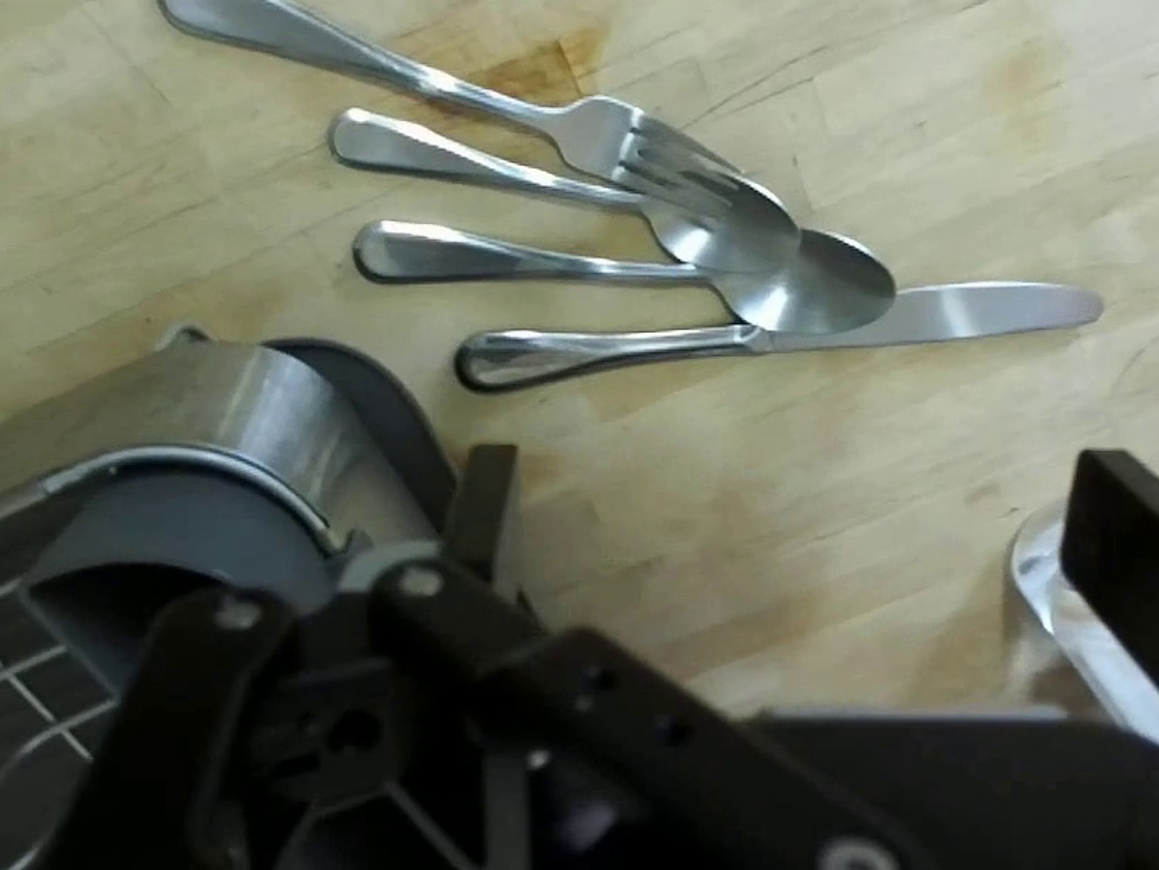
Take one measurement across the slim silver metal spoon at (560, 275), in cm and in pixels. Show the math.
Actual span ≈ 20.0 cm
Opposite edges: (361, 271), (894, 283)
Apparent span = sqrt((894 - 361)^2 + (283 - 271)^2) = 533 px
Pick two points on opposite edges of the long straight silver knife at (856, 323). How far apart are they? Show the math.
Actual span ≈ 25.2 cm
Opposite edges: (455, 365), (1100, 298)
Apparent span = sqrt((1100 - 455)^2 + (365 - 298)^2) = 648 px
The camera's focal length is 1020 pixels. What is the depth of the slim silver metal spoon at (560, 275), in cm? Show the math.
Depth = focal length * actual span / apparent span = 1020 * 20.0 / 533 = 38.3 cm
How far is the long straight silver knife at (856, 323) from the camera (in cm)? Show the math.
Depth = focal length * actual span / apparent span = 1020 * 25.2 / 648 = 39.7 cm
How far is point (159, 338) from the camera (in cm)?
37.9
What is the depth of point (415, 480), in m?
0.356
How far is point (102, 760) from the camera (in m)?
0.087
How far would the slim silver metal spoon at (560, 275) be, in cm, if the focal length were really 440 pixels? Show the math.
Depth = focal length * actual span / apparent span = 440 * 20.0 / 533 = 16.5 cm
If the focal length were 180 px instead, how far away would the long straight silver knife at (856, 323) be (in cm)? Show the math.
Depth = focal length * actual span / apparent span = 180 * 25.2 / 648 = 7.0 cm
